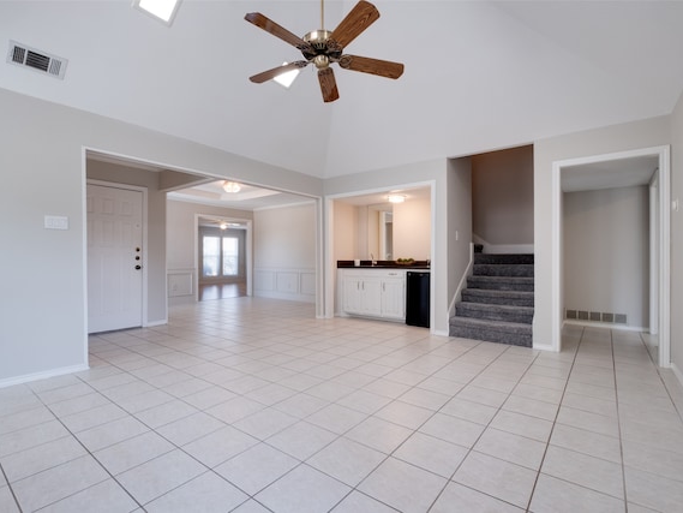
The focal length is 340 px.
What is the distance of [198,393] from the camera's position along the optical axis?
283cm

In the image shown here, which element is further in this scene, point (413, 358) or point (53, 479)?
point (413, 358)

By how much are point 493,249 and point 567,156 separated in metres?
2.98

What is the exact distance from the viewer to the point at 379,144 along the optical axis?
5187 mm

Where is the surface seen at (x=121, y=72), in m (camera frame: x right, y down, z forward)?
(-2.11, -1.76, 3.28)

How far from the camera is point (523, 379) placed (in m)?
3.18

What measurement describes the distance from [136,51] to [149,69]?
197 mm

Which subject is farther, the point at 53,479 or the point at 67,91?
the point at 67,91

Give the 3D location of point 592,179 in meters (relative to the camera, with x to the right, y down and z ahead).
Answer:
(3.51, -1.08, 4.83)

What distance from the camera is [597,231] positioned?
18.4ft

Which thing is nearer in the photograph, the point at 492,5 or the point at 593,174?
the point at 492,5

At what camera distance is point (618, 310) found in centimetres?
542

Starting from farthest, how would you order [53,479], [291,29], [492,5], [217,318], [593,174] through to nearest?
[217,318] > [593,174] > [291,29] > [492,5] > [53,479]

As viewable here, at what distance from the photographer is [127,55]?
3.18 meters

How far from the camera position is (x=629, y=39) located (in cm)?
274

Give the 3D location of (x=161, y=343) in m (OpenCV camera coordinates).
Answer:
(-2.41, 1.16, 4.57)

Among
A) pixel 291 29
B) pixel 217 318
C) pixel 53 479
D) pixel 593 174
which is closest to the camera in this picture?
pixel 53 479

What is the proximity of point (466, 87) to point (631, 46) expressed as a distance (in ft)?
4.86

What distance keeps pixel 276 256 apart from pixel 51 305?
6.48m

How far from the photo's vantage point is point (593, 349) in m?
4.20

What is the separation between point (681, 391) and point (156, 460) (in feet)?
13.0

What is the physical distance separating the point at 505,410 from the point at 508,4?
3210 mm

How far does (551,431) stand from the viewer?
221 centimetres
